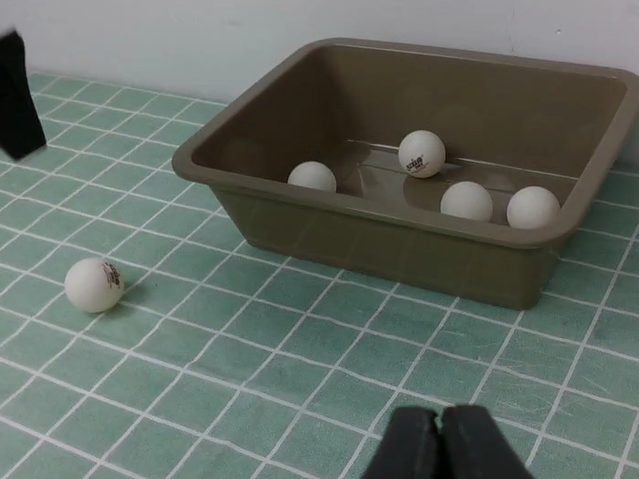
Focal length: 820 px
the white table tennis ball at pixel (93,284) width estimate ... 4.1 cm
